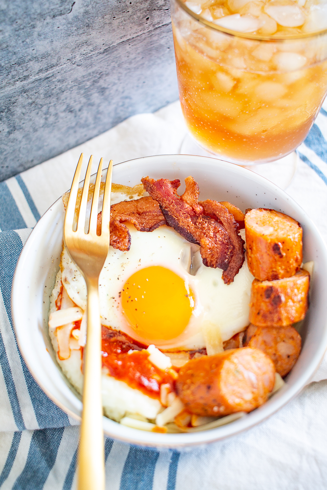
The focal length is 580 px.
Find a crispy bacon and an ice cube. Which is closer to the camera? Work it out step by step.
Crispy bacon: at (192, 220), depth ≈ 31.1 cm
Ice cube: at (239, 23), depth ≈ 27.9 cm
Comparison: 27.9 < 31.1
Closer to the camera: ice cube
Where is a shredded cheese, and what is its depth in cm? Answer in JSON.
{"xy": [212, 338], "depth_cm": 29.6}
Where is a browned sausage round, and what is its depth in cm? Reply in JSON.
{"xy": [226, 382], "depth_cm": 25.5}
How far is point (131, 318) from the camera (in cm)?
30.4
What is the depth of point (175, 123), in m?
0.41
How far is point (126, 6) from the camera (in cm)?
33.9
